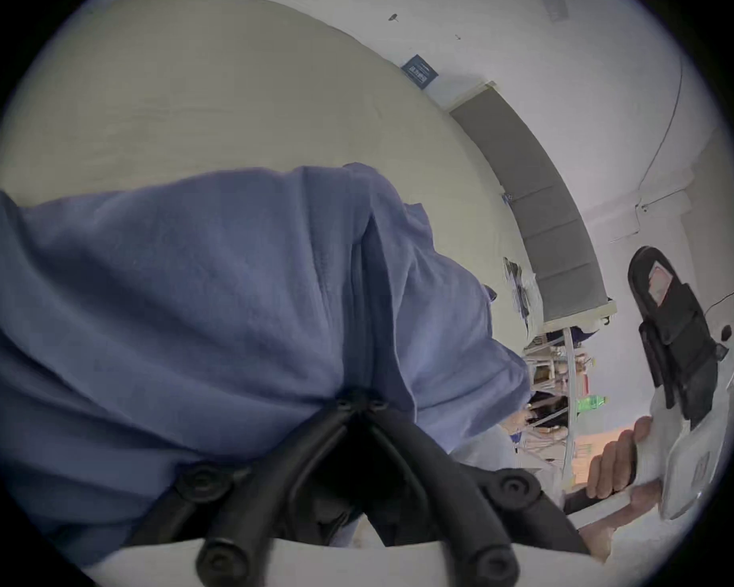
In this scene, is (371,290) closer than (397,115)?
Yes

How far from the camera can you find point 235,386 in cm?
8.1

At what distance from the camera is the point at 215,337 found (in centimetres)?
8.1

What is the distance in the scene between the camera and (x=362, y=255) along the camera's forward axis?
128mm

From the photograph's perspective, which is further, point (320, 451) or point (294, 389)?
point (294, 389)

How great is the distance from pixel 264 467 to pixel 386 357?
0.080m

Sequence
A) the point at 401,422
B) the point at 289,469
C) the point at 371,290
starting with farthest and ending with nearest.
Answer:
the point at 371,290
the point at 401,422
the point at 289,469

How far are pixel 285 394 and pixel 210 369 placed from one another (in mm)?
35

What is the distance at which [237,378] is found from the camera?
3.24 inches

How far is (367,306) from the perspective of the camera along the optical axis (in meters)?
0.123

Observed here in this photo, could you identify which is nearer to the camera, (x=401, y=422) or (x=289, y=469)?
(x=289, y=469)

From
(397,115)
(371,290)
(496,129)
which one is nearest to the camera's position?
(371,290)

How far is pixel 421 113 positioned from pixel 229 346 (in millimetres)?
599

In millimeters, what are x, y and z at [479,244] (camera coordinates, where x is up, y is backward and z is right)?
(87, -366, 201)

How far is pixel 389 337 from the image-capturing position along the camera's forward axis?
0.117 meters

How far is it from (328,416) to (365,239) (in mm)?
95

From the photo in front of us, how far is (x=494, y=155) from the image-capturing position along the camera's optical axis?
29.91 inches

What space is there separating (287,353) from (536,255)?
91.1cm

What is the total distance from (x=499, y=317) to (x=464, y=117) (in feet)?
3.435

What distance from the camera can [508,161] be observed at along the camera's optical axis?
28.42 inches

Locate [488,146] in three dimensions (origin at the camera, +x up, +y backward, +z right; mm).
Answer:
(653, -771, 538)

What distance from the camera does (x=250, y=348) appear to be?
0.288 ft

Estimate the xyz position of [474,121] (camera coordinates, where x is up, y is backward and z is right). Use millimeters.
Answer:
(823, -795, 516)
